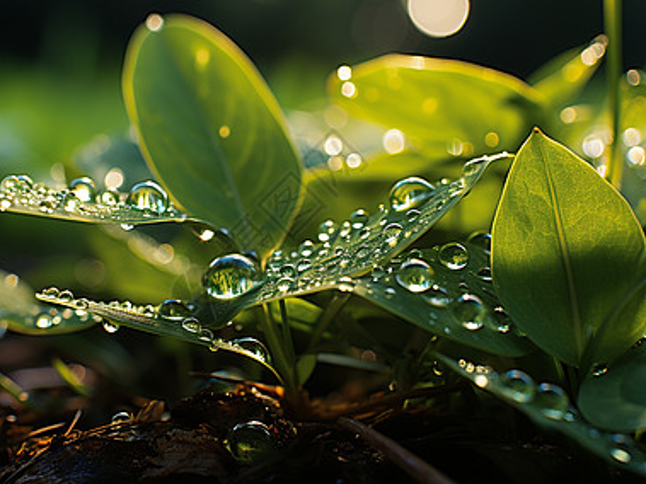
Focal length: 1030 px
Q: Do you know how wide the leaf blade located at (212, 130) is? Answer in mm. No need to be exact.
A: 13
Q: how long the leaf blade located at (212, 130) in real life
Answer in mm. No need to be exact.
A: 24
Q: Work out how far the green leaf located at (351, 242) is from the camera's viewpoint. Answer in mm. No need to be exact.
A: 82
